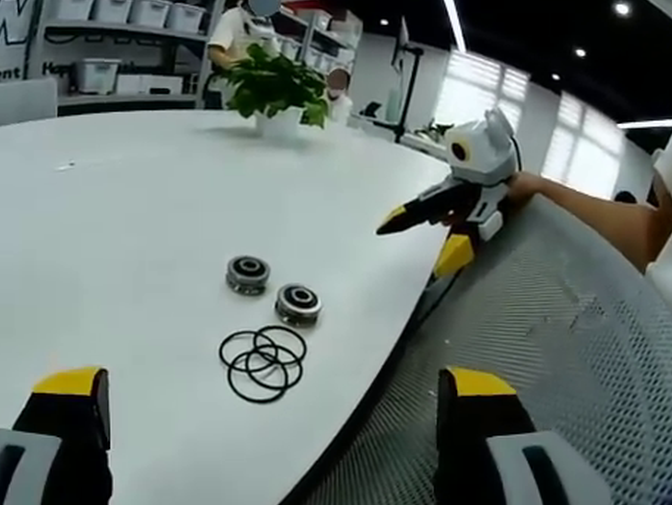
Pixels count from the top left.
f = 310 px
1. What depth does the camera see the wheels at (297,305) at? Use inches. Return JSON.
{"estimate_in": 10.5}
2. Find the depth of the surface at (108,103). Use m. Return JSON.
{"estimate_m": 1.866}
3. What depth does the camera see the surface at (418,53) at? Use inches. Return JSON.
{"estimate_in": 73.5}
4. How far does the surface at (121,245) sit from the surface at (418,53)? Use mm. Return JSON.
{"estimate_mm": 2294}
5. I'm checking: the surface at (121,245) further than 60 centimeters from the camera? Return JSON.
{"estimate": false}
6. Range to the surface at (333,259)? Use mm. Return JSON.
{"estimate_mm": 391}
